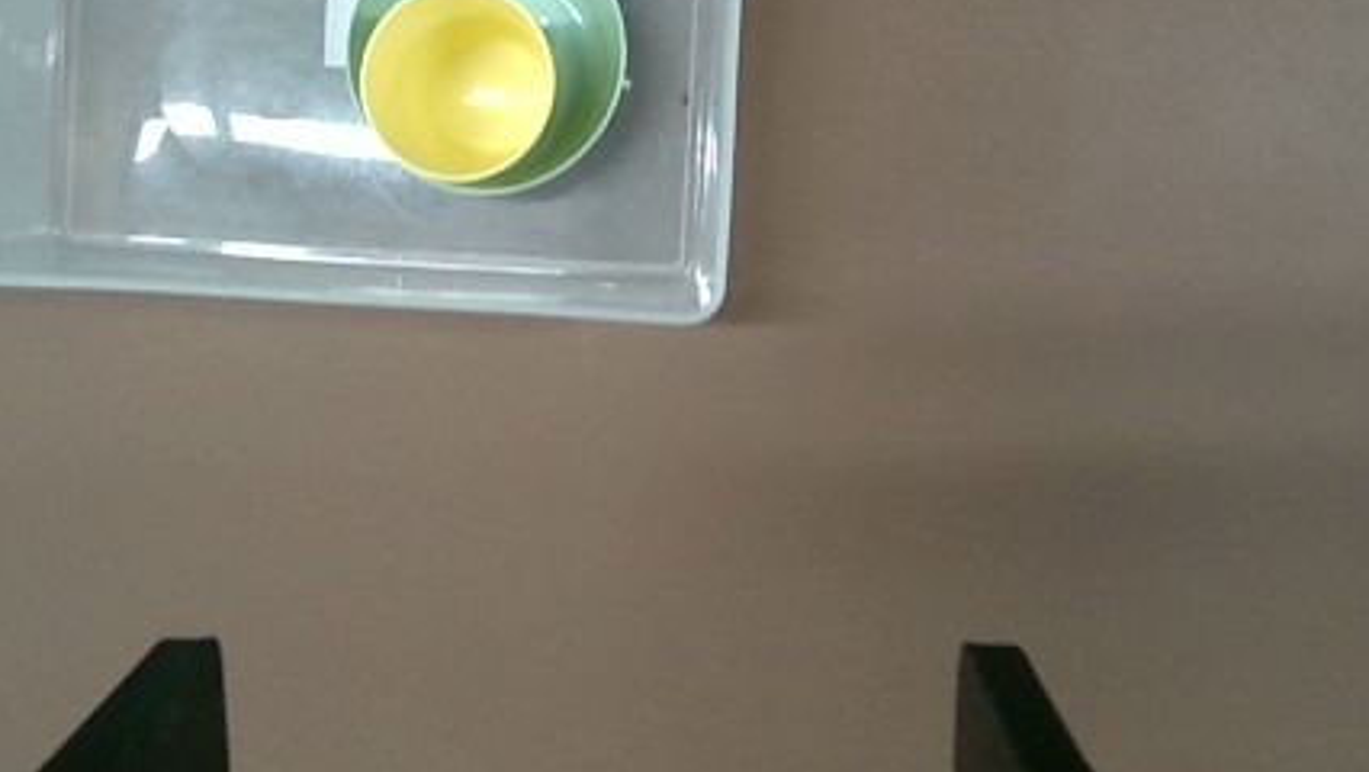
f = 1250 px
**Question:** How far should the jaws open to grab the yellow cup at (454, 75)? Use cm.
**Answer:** ~7.8 cm

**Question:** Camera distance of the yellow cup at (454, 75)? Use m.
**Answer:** ~0.510 m

